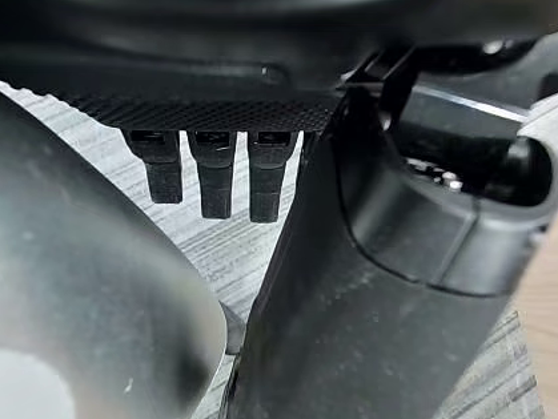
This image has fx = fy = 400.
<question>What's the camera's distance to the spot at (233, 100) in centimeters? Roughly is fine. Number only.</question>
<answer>7</answer>
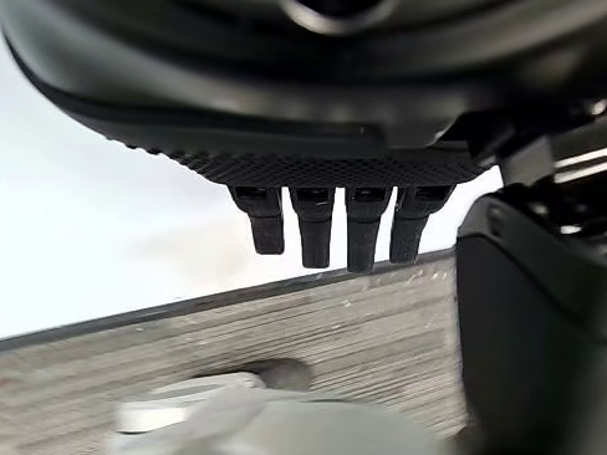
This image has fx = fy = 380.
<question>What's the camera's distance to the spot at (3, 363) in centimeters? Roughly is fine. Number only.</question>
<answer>50</answer>
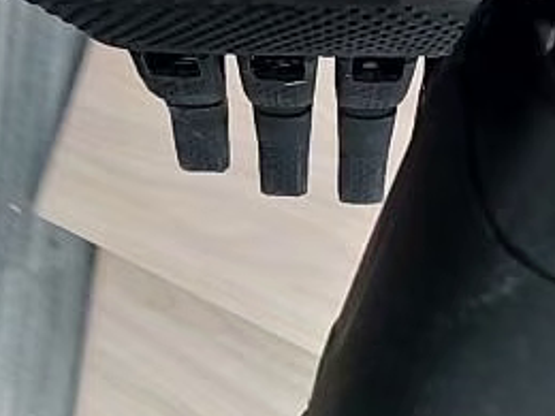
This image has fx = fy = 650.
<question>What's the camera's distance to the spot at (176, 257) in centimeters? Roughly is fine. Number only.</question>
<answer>62</answer>
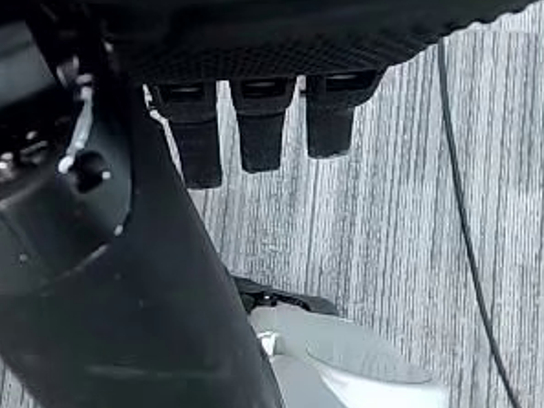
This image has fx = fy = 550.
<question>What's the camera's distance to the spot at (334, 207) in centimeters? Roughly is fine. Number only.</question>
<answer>56</answer>
